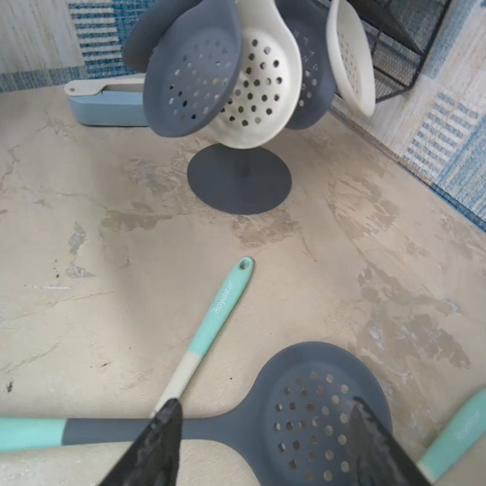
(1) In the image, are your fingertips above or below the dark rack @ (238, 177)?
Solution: Below.
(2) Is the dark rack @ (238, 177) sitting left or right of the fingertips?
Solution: Left.
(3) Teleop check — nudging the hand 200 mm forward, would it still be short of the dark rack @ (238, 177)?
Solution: Yes.
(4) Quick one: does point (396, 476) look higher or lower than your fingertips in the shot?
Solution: Lower.
